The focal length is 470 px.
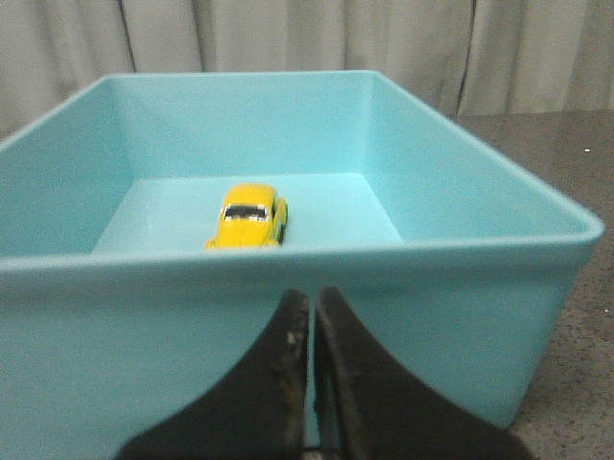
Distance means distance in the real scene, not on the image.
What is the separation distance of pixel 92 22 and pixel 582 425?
0.607 meters

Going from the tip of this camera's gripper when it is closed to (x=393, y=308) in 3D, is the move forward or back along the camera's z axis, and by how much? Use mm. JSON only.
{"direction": "forward", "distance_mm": 42}

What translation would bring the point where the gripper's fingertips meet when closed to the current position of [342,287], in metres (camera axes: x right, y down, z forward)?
(0.012, -0.008, 0.035)

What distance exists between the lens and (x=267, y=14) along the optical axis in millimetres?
593

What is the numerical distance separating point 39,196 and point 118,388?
13.7 cm

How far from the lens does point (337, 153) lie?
17.76 inches

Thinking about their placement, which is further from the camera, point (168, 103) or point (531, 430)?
point (168, 103)

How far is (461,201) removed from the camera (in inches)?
10.04

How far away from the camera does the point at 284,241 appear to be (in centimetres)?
35.1

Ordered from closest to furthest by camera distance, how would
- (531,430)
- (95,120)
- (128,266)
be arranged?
(128,266) → (531,430) → (95,120)

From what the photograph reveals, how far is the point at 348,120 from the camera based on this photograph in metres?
0.438

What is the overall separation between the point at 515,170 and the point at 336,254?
0.371 ft

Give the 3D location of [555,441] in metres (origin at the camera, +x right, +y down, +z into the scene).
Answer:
(0.108, 0.100, 0.207)

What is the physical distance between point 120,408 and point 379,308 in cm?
9.9

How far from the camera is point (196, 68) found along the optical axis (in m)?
0.610

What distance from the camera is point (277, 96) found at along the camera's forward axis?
1.391 ft

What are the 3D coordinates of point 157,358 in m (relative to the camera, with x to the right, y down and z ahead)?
(-0.050, 0.050, 0.159)

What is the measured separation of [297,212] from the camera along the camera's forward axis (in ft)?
1.296

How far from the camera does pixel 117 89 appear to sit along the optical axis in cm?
40.5

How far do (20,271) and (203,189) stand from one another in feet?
0.985

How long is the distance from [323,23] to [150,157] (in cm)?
31.0

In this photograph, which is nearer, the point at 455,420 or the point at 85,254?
the point at 455,420

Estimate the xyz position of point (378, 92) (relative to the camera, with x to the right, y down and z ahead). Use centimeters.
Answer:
(6.2, -10.3, 41.2)

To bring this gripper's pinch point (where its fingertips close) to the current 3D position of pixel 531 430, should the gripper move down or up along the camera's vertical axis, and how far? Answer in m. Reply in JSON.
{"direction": "down", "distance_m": 0.065}

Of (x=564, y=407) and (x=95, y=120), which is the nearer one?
(x=564, y=407)

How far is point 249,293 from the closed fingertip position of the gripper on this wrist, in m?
0.038

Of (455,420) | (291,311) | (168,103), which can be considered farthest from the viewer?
(168,103)
